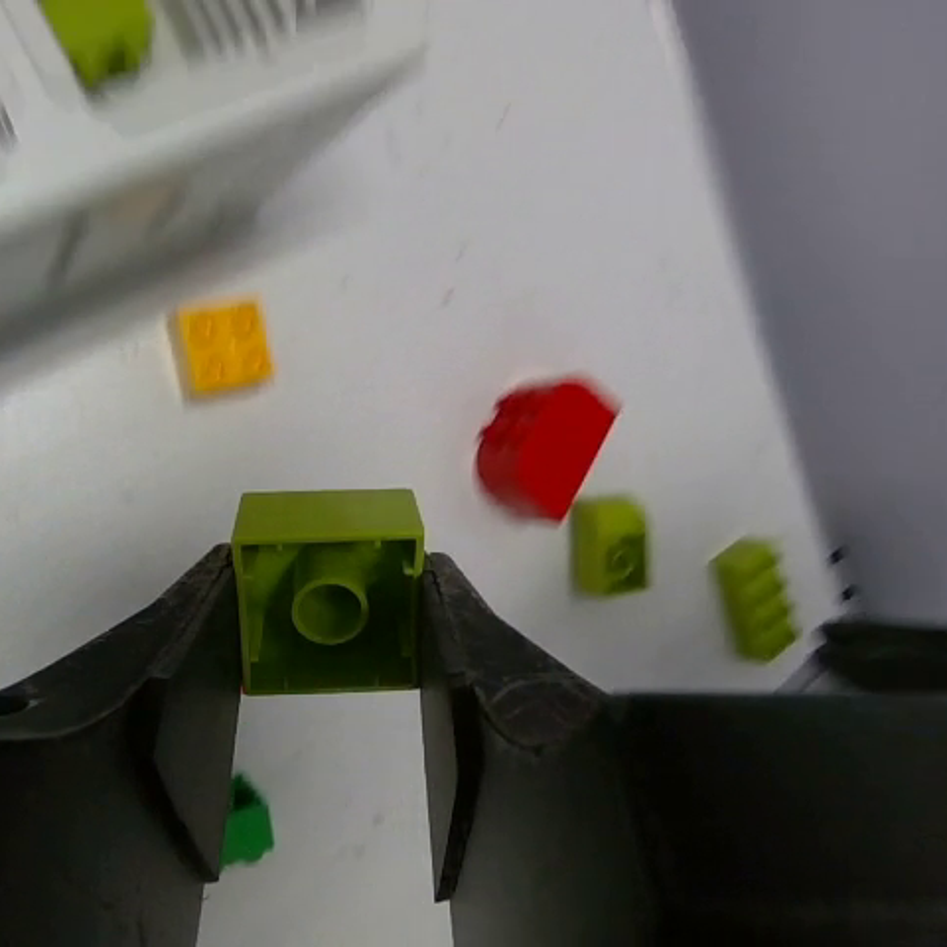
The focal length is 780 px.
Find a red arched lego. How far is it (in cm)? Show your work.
Location: (545, 433)
Edges: (507, 507), (572, 378)
Apparent span = √((572 − 507)² + (507 − 378)²) = 144 px
Actual span ≈ 6.4 cm
Depth = focal length × actual span / apparent span = 780 × 6.4 / 144 = 34.7 cm
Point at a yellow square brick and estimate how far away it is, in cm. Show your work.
Location: (225, 356)
Edges: (181, 354), (265, 340)
Apparent span = √((265 − 181)² + (354 − 340)²) = 85 px
Actual span ≈ 3.2 cm
Depth = focal length × actual span / apparent span = 780 × 3.2 / 85 = 29.4 cm
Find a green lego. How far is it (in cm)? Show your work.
Location: (330, 561)
Edges: (327, 491), (332, 690)
Apparent span = √((332 − 327)² + (690 − 491)²) = 199 px
Actual span ≈ 3.4 cm
Depth = focal length × actual span / apparent span = 780 × 3.4 / 199 = 13.3 cm
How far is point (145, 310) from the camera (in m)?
0.290
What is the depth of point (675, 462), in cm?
42.2
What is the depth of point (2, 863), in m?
0.055
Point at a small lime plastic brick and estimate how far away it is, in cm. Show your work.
Location: (606, 523)
Edges: (610, 498), (610, 594)
Apparent span = 594 − 498 = 96 px
Actual span ≈ 4.8 cm
Depth = focal length × actual span / apparent span = 780 × 4.8 / 96 = 39.0 cm
